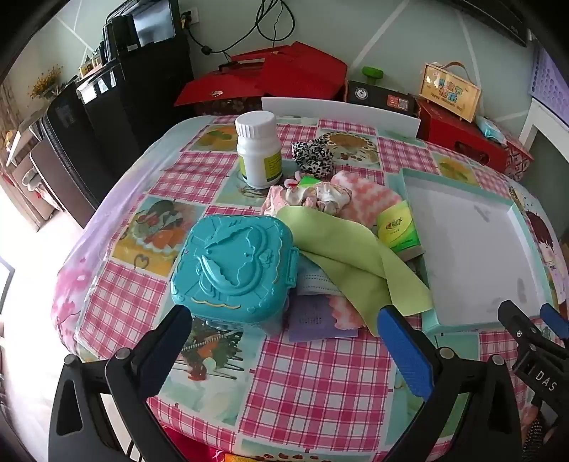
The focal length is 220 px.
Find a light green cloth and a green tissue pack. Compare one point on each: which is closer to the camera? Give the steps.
Light green cloth: at (356, 263), depth ≈ 17.2 cm
Green tissue pack: at (397, 226), depth ≈ 20.9 cm
Depths: 17.2 < 20.9
Answer: light green cloth
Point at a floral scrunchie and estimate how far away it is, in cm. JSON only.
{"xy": [313, 199], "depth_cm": 19.3}
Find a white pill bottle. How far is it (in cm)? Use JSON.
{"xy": [258, 149], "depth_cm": 24.7}
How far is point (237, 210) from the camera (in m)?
0.279
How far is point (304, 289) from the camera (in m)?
0.170
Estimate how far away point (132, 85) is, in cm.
38.6
